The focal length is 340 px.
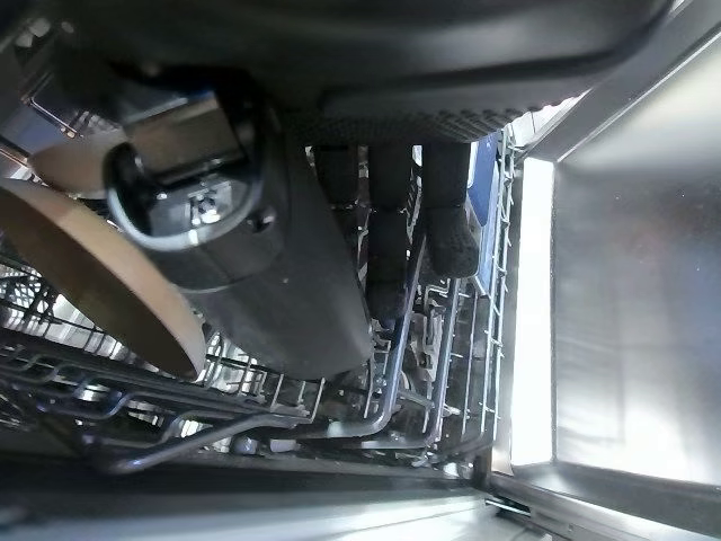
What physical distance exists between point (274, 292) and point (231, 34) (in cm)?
3.9

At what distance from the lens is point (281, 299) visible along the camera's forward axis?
0.218ft

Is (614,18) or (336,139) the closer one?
(614,18)

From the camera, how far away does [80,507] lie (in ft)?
0.22

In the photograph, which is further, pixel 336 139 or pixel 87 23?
pixel 336 139

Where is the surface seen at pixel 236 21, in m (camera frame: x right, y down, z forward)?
(-0.014, -0.031, 0.041)

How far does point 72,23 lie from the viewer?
0.04m

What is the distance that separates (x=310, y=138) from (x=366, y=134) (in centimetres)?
1.1

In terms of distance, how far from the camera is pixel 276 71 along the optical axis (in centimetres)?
4.6

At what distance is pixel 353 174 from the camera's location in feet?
0.42

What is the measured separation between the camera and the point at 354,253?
0.13 m

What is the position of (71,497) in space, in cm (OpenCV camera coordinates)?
(-5.5, 4.1, 6.6)

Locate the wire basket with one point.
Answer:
(372,407)

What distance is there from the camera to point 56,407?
0.13 meters

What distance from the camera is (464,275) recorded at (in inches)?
5.15

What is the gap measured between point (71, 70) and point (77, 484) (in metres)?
0.08

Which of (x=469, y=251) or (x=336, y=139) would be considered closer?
(x=336, y=139)
